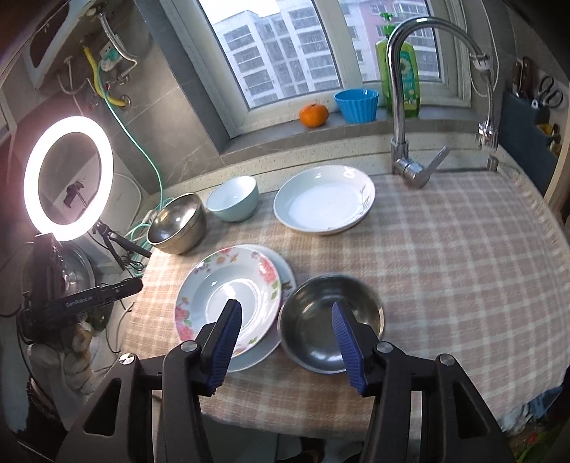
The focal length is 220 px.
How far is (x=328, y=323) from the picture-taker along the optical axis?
25.4 cm

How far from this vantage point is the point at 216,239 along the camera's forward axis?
0.436m

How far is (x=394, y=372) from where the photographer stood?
0.201ft

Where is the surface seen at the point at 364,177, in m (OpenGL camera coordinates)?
(0.144, 0.129, -0.370)

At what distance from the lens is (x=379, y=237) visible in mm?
320

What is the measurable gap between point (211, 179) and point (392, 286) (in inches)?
22.64

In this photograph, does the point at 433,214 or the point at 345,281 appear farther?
the point at 433,214

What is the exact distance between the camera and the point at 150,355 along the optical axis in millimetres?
320

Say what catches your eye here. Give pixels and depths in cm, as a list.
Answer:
- plain plate (285, 265): 31.4 cm
- tap (401, 107): 27.9 cm
- checked cloth (445, 249): 26.9 cm

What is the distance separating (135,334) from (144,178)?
0.547m

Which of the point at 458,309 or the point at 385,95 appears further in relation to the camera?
the point at 385,95

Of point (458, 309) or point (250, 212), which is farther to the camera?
point (250, 212)

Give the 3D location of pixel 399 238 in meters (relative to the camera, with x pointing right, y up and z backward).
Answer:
(0.175, 0.014, -0.307)

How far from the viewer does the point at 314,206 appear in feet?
1.306

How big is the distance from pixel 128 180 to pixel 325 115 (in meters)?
0.671

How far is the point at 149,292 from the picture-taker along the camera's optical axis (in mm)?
414

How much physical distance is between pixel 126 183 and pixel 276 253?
64.5 cm

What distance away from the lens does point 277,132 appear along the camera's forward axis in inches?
21.55
